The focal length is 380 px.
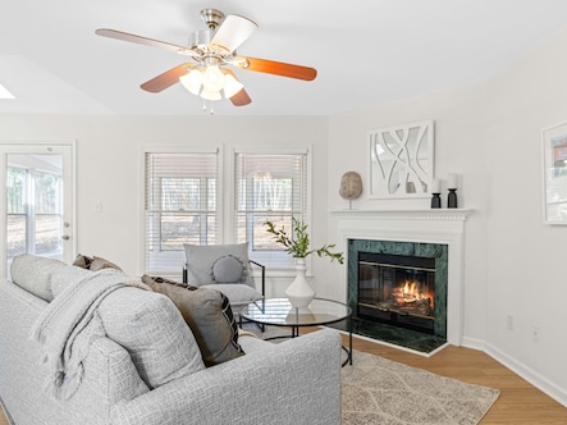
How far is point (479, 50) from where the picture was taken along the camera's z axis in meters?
2.72

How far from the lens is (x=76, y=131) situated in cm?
449

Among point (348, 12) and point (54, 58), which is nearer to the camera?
point (348, 12)

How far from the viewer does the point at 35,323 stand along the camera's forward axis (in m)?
1.50

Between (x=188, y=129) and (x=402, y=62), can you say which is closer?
(x=402, y=62)

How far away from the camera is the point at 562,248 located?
2.35 m

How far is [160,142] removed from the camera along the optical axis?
4489mm

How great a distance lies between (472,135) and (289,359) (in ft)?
9.06

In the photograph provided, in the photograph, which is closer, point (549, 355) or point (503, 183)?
point (549, 355)

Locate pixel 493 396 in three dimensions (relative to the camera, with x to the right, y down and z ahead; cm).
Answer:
(133, 116, 233)

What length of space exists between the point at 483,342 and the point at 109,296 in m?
3.06

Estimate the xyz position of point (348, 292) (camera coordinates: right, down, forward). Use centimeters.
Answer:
(72, 88, 415)

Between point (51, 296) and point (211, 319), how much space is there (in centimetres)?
89

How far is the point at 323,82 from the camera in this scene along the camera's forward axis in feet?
11.2

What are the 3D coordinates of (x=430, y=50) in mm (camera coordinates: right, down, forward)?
(1060, -1160, 2749)

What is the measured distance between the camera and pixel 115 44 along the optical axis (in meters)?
2.72

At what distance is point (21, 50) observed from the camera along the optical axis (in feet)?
9.34

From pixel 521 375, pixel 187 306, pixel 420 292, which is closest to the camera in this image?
pixel 187 306

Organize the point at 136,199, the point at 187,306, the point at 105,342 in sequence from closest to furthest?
the point at 105,342 < the point at 187,306 < the point at 136,199

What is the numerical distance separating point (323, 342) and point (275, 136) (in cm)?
322

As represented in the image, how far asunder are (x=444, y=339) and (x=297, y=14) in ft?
9.55

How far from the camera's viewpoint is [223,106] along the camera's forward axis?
13.7ft

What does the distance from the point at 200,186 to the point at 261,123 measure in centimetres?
102
